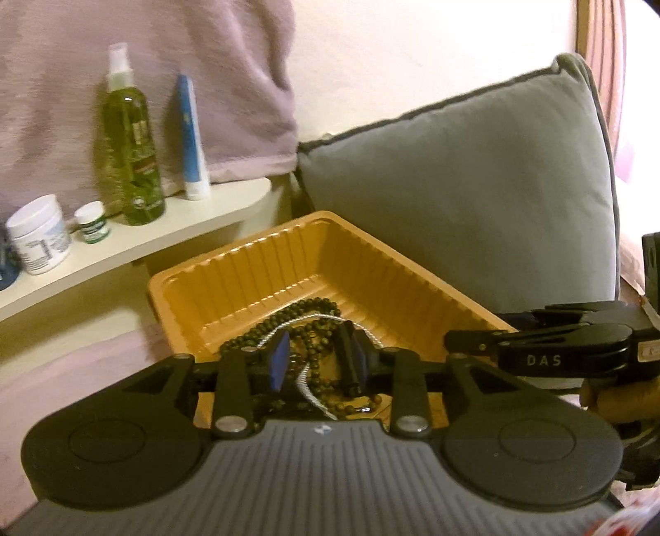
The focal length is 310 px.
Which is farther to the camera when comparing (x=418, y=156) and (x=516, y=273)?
(x=418, y=156)

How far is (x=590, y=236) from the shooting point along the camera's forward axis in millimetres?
210

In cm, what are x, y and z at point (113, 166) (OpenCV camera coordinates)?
(-19.2, -8.7, 22.7)

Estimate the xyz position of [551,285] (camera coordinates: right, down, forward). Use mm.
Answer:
(213, 22, 233)

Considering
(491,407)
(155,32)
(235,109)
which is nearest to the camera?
(491,407)

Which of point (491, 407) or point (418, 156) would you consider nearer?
point (491, 407)

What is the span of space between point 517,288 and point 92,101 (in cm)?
43.8

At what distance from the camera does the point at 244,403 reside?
0.069 m

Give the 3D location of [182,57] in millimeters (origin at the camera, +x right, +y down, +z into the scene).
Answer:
(-141, -205, 236)

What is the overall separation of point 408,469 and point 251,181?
0.336 meters

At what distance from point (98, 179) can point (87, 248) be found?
72 mm

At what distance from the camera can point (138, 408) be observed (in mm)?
59

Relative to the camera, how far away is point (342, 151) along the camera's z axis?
0.339m

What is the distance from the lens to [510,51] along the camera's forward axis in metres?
0.622

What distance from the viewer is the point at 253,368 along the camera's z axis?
3.65 inches

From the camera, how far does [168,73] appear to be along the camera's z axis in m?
0.237

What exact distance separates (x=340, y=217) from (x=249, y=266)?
0.117m

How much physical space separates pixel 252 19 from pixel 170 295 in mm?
298

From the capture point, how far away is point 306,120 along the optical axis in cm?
41.6

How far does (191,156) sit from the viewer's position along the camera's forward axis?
0.898 feet

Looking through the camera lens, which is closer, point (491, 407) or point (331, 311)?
point (491, 407)

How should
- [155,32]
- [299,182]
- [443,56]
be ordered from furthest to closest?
[443,56], [299,182], [155,32]

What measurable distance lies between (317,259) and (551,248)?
24.4 centimetres
